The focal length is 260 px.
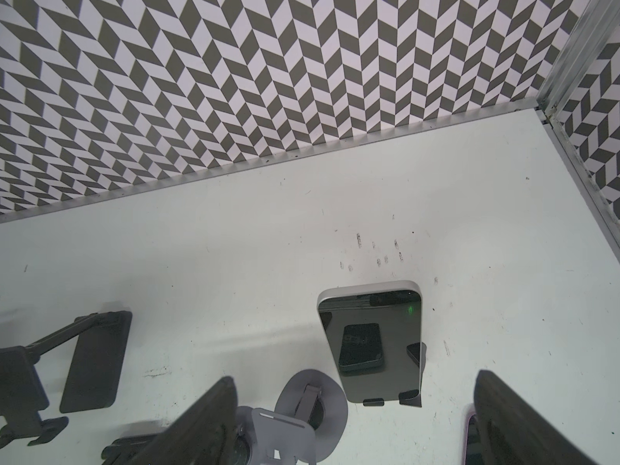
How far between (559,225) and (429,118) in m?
0.245

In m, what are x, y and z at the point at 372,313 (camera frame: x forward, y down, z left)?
(0.169, 0.051, -0.043)

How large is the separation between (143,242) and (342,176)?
341 millimetres

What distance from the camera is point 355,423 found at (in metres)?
0.274

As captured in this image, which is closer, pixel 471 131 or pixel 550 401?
pixel 550 401

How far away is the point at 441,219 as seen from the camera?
34.5cm

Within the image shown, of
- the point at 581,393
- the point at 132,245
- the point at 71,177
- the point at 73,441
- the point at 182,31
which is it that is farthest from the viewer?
the point at 71,177

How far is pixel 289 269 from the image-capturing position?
14.68 inches

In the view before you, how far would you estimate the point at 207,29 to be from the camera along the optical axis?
0.320 m

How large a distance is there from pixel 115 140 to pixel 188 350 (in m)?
0.318

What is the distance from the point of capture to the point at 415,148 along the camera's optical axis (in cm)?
40.5

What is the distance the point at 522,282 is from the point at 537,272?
0.023m

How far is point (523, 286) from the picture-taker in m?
0.282

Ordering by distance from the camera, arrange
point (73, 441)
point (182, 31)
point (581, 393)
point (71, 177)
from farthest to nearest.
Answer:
point (71, 177) → point (73, 441) → point (182, 31) → point (581, 393)

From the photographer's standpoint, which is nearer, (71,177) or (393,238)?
(393,238)

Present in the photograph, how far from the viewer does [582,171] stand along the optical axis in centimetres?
34.8

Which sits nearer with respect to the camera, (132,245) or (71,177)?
(132,245)

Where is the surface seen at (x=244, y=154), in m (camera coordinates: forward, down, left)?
(0.481, -0.126, 0.108)

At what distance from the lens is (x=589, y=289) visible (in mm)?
261

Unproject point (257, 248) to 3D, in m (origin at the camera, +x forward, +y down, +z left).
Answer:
(0.402, 0.024, 0.074)

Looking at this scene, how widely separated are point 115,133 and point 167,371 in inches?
13.00

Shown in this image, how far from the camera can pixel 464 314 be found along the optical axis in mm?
287

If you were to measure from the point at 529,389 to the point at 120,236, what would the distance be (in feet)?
2.011
